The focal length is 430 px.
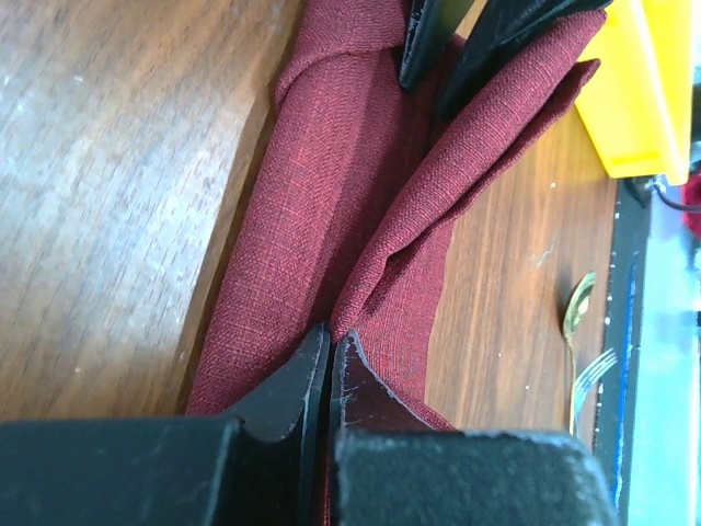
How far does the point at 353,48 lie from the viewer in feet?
0.492

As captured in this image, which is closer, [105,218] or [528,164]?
[105,218]

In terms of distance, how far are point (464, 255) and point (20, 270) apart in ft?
0.622

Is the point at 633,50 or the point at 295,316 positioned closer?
the point at 295,316

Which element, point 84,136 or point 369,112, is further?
point 369,112

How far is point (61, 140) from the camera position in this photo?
0.331 ft

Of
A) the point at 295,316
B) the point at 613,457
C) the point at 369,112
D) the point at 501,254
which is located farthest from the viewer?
the point at 613,457

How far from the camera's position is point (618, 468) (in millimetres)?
414

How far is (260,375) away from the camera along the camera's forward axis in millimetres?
124

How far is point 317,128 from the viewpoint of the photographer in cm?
14.2

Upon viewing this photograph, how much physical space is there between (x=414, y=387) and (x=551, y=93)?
0.393 feet

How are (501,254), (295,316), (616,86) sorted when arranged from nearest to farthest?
(295,316), (501,254), (616,86)

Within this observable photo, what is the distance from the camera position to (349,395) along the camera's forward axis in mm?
87

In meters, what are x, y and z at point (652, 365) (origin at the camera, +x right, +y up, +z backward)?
(0.370, -0.124, -0.530)

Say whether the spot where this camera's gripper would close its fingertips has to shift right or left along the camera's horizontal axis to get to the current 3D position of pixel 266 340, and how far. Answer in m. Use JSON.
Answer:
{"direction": "left", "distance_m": 0.019}

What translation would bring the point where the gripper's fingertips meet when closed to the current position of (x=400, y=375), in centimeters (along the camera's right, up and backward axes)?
(2.5, -1.8, -1.7)

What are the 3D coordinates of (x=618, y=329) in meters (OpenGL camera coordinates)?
(0.267, -0.064, -0.432)

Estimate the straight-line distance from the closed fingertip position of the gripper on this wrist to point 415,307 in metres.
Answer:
0.041

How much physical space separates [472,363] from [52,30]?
0.219 m

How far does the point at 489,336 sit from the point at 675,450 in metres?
0.604

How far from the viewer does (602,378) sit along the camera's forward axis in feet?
1.297

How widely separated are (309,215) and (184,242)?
0.129 ft

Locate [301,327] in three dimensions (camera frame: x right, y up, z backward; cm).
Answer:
(-1.8, -1.9, -13.6)

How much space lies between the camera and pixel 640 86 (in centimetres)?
30.8

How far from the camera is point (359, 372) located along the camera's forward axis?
0.101 m

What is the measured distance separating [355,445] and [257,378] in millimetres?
97

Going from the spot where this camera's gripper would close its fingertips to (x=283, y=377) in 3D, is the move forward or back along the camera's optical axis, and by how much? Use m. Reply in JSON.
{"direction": "back", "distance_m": 0.051}
